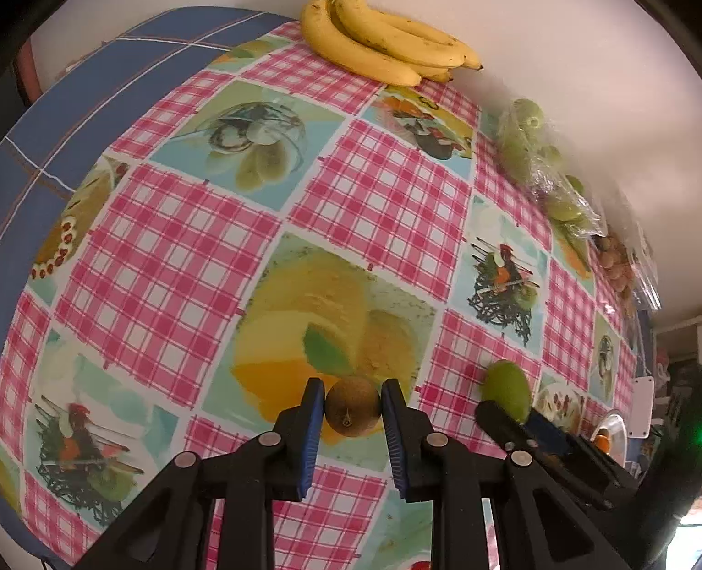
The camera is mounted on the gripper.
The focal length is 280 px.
<question>I want to know how far the spot at pixel x=496, y=327 is from the camera.</question>
<answer>about 0.201 metres</answer>
<question>From the camera's point of view, is the spot at pixel x=353, y=212 more than 0.4 metres away? (yes/no)</question>
<answer>no</answer>
<question>Is the spot at pixel x=463, y=205 or the spot at pixel x=481, y=146 the nearer one?</question>
<answer>the spot at pixel x=463, y=205</answer>
